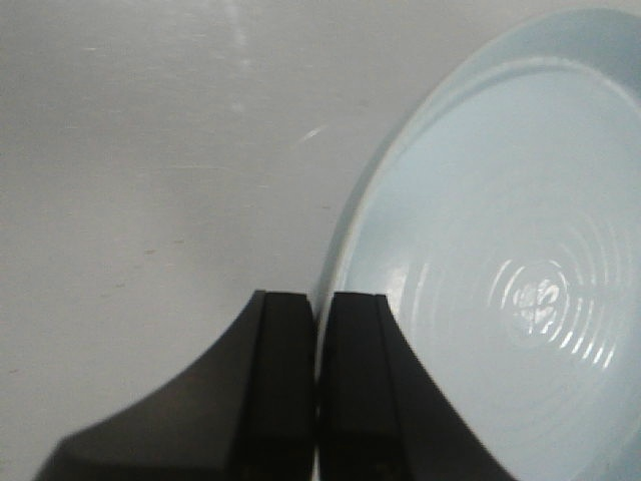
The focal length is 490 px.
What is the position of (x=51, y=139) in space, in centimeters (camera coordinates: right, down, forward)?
(-11.2, -3.2, 20.6)

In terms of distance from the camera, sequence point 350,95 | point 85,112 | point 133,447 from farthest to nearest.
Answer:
point 350,95 > point 85,112 > point 133,447

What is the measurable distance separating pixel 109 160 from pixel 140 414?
0.533 ft

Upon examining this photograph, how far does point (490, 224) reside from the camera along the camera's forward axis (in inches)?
6.09

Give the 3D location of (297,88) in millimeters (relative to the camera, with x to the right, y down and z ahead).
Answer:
(-11, -60, 226)

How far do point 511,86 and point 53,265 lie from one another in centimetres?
19.0

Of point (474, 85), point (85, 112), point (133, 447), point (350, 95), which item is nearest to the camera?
point (133, 447)

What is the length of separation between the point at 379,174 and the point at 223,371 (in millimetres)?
75

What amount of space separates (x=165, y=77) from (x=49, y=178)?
0.064 m

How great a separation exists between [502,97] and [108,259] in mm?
169

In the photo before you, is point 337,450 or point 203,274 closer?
point 337,450

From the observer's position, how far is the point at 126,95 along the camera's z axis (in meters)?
0.211

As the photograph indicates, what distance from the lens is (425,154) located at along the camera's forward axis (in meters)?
0.142

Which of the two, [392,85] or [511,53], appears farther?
[392,85]

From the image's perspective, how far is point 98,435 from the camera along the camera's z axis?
6.6cm

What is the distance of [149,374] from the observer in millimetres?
220

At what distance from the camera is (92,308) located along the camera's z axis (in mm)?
213

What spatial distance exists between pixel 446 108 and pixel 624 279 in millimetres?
101

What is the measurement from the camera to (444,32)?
0.787 feet

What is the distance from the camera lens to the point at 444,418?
0.251 feet

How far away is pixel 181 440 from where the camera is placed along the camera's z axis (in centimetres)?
6.4

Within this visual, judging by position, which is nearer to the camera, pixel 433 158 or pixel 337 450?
pixel 337 450

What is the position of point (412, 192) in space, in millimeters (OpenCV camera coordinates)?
(26, -7, 143)
